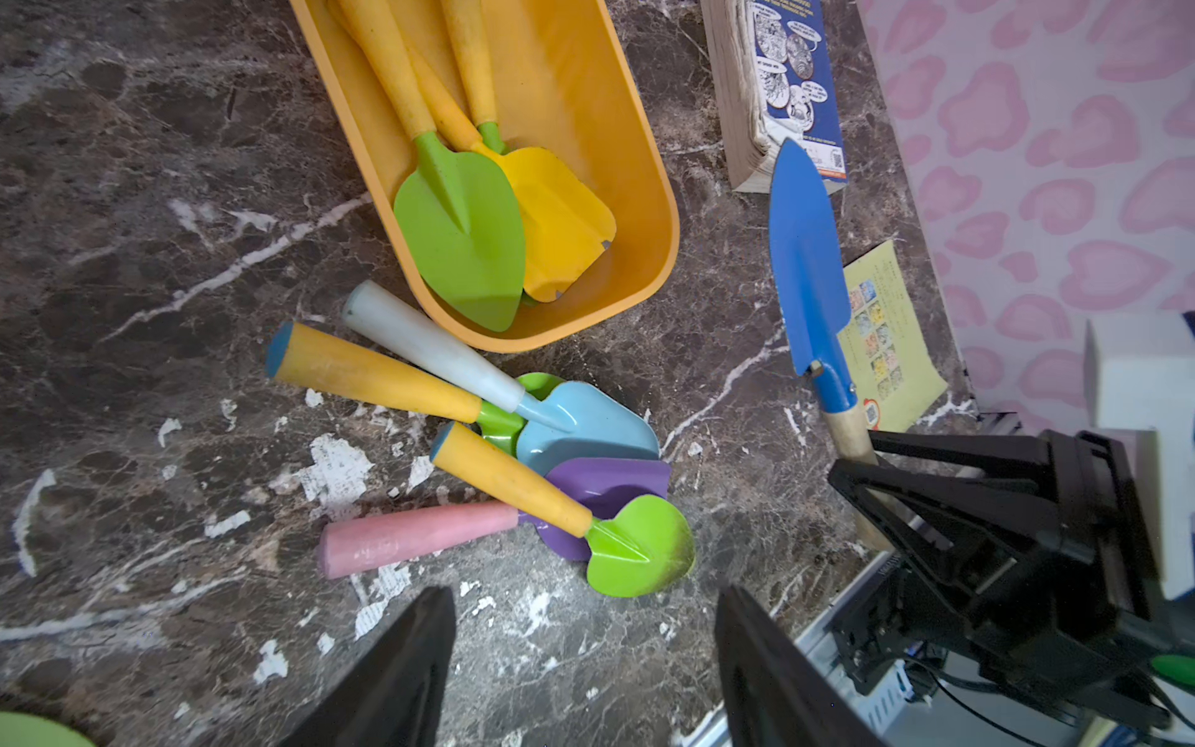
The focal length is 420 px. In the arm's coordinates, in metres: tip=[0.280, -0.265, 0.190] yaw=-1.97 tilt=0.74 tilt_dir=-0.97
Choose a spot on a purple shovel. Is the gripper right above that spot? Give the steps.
Purple shovel: at (367, 543)
Where the gripper would land: (456, 502)
Gap right in the picture ≈ -0.045 m
Gap up in the picture ≈ -0.015 m
Picture right, in the arm's axes = (cos(yaw), sin(yaw)) = (cos(-1.97), sin(-1.97)) = (-0.389, -0.921)
Picture up, in the arm's axes = (-sin(yaw), cos(yaw)) = (0.921, -0.389)
Move = gap right × picture right + gap up × picture up = -0.045 × (-0.389, -0.921) + (-0.015) × (0.921, -0.389) = (0.004, 0.047) m
New position = tip + move = (0.280, -0.265) + (0.004, 0.047) = (0.284, -0.218) m
Distance to move = √(0.004² + 0.047²) = 0.047 m
Lined up (within 0.02 m)? 0.047 ≥ 0.02, so no
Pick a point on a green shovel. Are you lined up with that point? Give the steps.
Green shovel: at (454, 200)
Where the gripper would land: (456, 502)
Gap right in the picture ≈ -0.009 m
Gap up in the picture ≈ 0.167 m
Picture right, in the arm's axes = (cos(yaw), sin(yaw)) = (cos(-1.97), sin(-1.97)) = (-0.389, -0.921)
Picture up, in the arm's axes = (-sin(yaw), cos(yaw)) = (0.921, -0.389)
Move = gap right × picture right + gap up × picture up = -0.009 × (-0.389, -0.921) + 0.167 × (0.921, -0.389) = (0.157, -0.057) m
New position = tip + move = (0.280, -0.265) + (0.157, -0.057) = (0.437, -0.322) m
Distance to move = √(0.157² + (-0.057)²) = 0.167 m
Lined up (within 0.02 m)? 0.167 ≥ 0.02, so no
